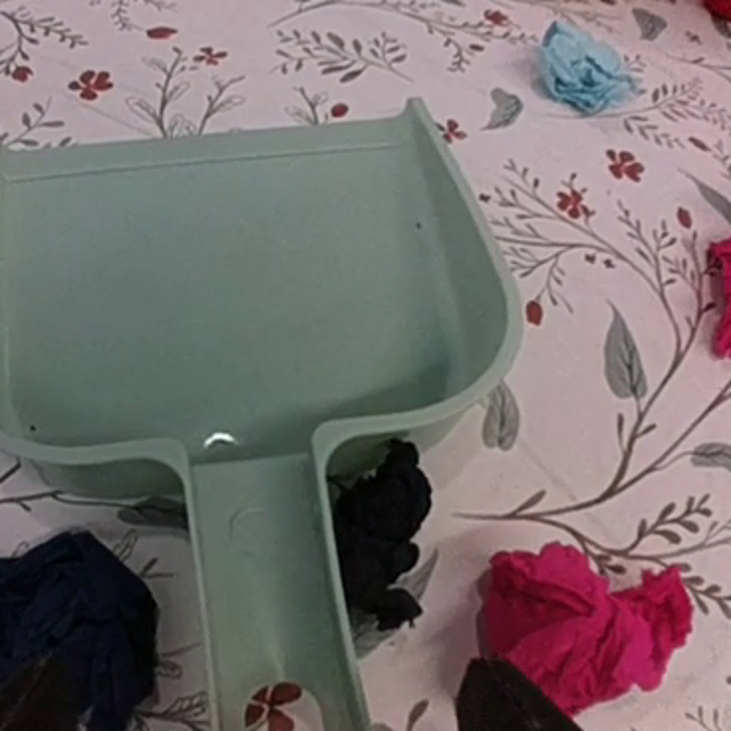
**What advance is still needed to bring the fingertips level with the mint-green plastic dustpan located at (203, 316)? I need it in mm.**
105 mm ahead.

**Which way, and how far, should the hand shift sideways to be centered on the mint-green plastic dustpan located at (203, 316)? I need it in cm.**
1.7 cm to the left, approximately.

